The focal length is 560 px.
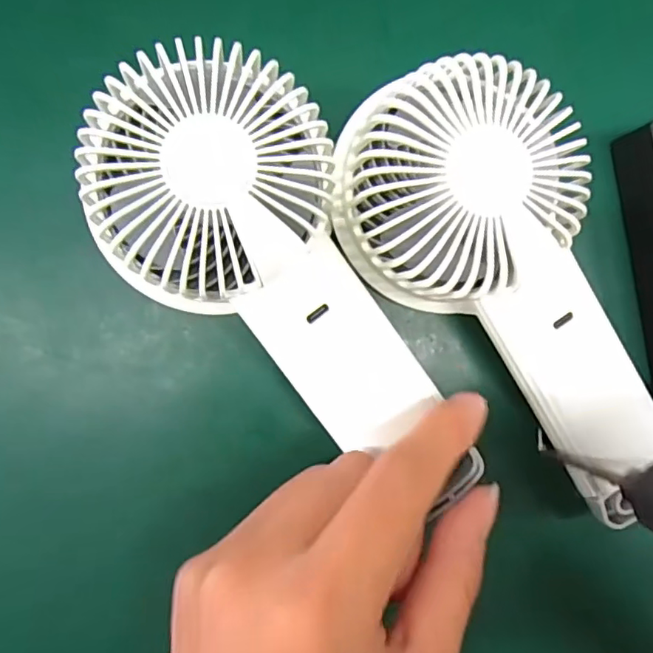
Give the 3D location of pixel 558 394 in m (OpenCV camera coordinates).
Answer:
(0.082, 0.024, 0.197)

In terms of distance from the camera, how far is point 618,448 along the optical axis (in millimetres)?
198

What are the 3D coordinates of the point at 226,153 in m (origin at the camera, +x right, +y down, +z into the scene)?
(-0.030, -0.053, 0.169)

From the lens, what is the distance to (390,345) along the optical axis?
0.19 metres

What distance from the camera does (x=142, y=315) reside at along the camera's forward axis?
20.4 cm

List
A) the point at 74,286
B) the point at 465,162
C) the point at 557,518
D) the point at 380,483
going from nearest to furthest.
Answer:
the point at 380,483, the point at 465,162, the point at 74,286, the point at 557,518

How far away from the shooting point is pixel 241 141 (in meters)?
0.17

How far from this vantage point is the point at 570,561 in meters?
0.22

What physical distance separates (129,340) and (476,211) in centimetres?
13.1

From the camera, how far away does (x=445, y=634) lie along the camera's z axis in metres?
0.16

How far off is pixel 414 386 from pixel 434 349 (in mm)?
32

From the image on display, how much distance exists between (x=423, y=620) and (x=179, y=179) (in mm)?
148

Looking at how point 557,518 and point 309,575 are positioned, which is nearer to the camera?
point 309,575

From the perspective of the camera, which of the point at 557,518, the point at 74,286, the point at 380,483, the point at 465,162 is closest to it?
the point at 380,483

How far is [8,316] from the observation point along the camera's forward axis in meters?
0.20

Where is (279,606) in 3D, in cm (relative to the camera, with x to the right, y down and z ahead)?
(-1.1, 6.7, 13.3)

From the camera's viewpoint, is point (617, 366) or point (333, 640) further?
point (617, 366)

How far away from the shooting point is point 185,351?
208 mm

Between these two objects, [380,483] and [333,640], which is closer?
[333,640]

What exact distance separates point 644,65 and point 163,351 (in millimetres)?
235

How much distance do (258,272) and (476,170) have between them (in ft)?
0.25

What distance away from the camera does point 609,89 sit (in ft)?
0.80

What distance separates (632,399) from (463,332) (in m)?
0.07
